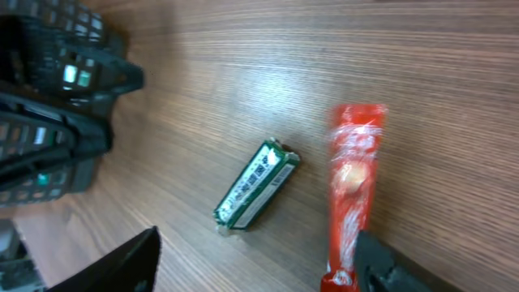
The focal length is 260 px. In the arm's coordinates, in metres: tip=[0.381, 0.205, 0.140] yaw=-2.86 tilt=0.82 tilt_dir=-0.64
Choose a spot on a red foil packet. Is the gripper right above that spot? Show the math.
Red foil packet: at (358, 118)
Going straight down, the gripper lands at: (340, 221)
Gap right in the picture: about 0.014 m
Gap up in the picture: about 0.075 m
Picture right, in the arm's axes = (cos(yaw), sin(yaw)) = (cos(-2.86), sin(-2.86)) = (-0.961, -0.278)
Picture up, in the arm's axes = (-sin(yaw), cos(yaw)) = (0.278, -0.961)
Move = gap right * picture right + gap up * picture up = 0.014 * (-0.961, -0.278) + 0.075 * (0.278, -0.961) = (0.007, -0.076) m
Goal = tip + move = (0.381, 0.205) + (0.007, -0.076) = (0.388, 0.129) m
Distance to move = sqrt(0.007^2 + (-0.076)^2) = 0.076 m
Lined up (within 0.02 m)? 0.076 >= 0.02, so no
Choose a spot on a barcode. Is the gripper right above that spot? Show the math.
Barcode: at (284, 173)
Going straight down, the gripper lands at: (340, 221)
Gap right in the picture: about -0.057 m
Gap up in the picture: about 0.037 m
Picture right, in the arm's axes = (cos(yaw), sin(yaw)) = (cos(-2.86), sin(-2.86)) = (-0.961, -0.278)
Picture up, in the arm's axes = (-sin(yaw), cos(yaw)) = (0.278, -0.961)
Move = gap right * picture right + gap up * picture up = -0.057 * (-0.961, -0.278) + 0.037 * (0.278, -0.961) = (0.065, -0.020) m
Goal = tip + move = (0.381, 0.205) + (0.065, -0.020) = (0.446, 0.185) m
Distance to move = sqrt(0.065^2 + (-0.020)^2) = 0.068 m
Lined up (within 0.02 m)? 0.068 >= 0.02, so no
